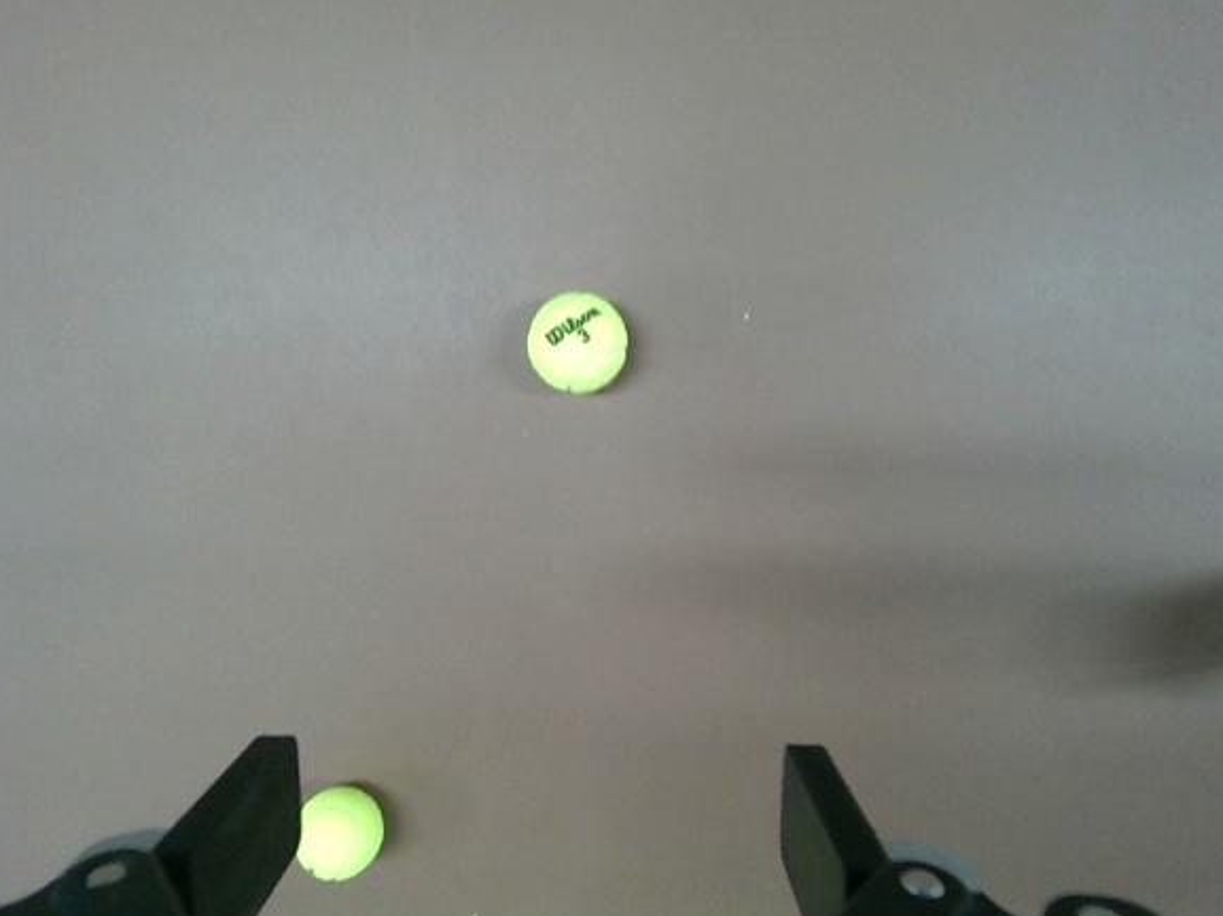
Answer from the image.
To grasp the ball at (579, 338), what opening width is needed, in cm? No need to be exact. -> About 7 cm
